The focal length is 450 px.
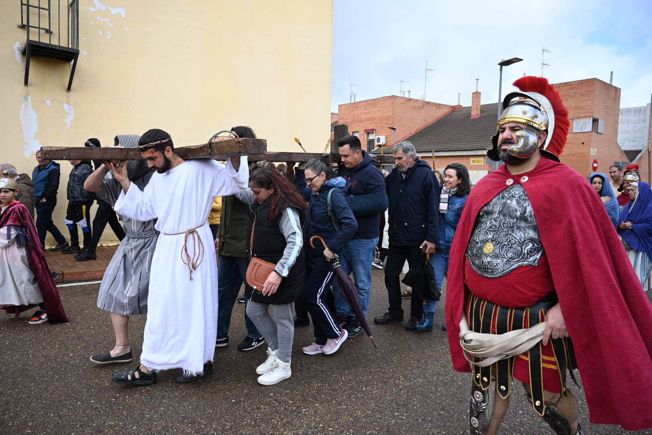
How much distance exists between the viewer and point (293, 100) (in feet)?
36.2

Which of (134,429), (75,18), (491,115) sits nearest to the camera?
(134,429)

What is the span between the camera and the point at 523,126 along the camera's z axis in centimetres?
233

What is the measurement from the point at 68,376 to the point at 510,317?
3440 millimetres

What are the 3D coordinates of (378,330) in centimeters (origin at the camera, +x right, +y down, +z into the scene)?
(58, 124, 497)

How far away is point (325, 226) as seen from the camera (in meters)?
4.23

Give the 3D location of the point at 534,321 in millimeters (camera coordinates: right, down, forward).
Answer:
(1029, 514, 2232)

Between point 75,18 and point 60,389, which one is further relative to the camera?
point 75,18

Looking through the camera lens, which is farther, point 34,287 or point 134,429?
point 34,287

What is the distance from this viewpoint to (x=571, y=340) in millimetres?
2238

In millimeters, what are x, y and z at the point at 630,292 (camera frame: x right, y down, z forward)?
(1419, 348, 2104)

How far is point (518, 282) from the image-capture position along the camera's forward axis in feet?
7.36

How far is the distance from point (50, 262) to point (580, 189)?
7773 millimetres

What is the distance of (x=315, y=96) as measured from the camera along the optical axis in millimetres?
11312

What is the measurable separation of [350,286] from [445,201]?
1813 millimetres

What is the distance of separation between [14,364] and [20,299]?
3.89 feet

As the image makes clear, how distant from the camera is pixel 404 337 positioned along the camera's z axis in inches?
188

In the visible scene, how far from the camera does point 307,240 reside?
13.9ft

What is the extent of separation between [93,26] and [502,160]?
8628 millimetres

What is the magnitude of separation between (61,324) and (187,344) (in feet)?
7.58

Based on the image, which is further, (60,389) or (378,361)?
(378,361)

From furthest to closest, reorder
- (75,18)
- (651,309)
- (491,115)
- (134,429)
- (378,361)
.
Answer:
(491,115), (75,18), (378,361), (134,429), (651,309)

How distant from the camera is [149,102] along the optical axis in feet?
30.0
